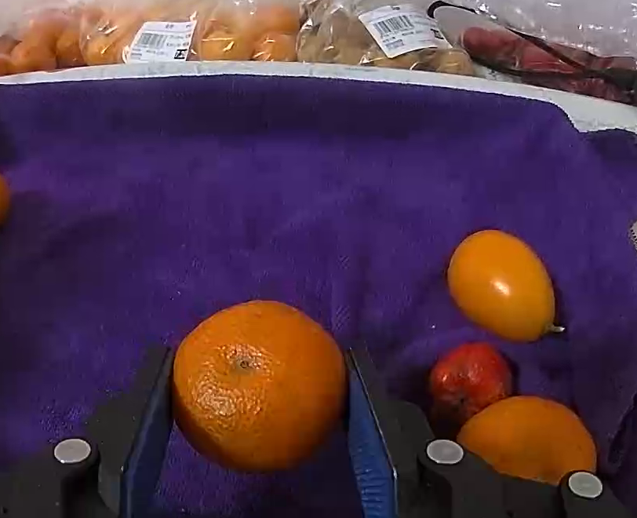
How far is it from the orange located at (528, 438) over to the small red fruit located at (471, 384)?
Between the orange located at (528, 438) and the small red fruit located at (471, 384), the distance is 2.7 cm.
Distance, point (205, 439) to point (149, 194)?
The vector from point (205, 439) to point (149, 194) has a length of 14.4 cm.
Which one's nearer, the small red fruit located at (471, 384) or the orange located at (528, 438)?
Looking at the small red fruit located at (471, 384) and the orange located at (528, 438), the camera sits closer to the orange.
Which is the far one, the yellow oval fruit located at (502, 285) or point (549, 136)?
Of the yellow oval fruit located at (502, 285) and point (549, 136), the one farther from the camera is point (549, 136).
